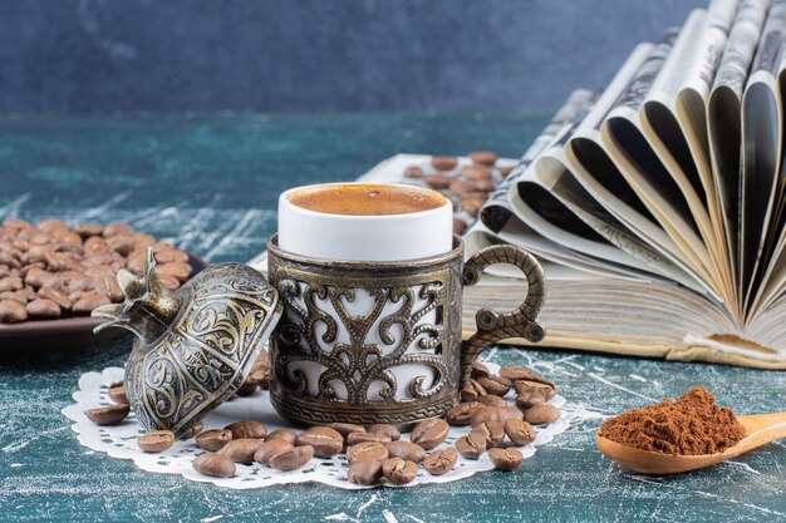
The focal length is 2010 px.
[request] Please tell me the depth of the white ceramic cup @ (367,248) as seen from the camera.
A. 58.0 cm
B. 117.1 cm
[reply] A.
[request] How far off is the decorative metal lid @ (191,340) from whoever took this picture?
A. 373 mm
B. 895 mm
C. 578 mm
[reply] C.
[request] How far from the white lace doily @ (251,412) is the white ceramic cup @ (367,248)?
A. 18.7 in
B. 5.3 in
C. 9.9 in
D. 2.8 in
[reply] D.
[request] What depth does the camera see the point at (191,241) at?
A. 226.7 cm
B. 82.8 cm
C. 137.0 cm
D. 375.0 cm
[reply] B.
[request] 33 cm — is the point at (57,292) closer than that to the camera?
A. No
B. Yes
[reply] A.
